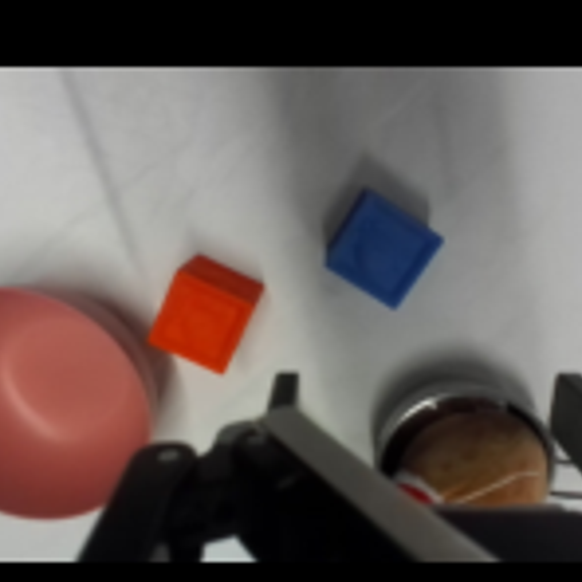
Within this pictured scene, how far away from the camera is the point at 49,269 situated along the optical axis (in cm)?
37.0

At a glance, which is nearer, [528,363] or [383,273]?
[383,273]

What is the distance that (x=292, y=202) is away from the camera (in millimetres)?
343

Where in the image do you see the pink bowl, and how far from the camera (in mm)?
[17, 403], 390 mm

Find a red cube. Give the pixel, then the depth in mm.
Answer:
[206, 308], 314 mm

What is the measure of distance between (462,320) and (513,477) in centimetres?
11.6

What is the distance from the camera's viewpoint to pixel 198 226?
353mm

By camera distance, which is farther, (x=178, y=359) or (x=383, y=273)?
(x=178, y=359)

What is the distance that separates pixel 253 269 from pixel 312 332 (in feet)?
0.213

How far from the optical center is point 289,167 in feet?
1.111

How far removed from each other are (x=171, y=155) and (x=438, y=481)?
0.287 m

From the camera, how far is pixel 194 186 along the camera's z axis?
34.7cm

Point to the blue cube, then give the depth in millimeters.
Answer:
(383, 245), 294 millimeters

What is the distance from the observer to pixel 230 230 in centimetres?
35.2

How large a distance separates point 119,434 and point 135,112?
9.50 inches

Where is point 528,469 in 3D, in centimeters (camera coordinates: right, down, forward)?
(16.0, 12.0, 30.0)

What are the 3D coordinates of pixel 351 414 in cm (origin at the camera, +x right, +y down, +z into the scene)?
(4.9, 10.0, 37.6)

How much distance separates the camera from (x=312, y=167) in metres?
0.337

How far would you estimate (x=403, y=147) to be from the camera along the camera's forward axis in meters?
0.329

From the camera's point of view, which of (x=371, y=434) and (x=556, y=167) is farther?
(x=371, y=434)
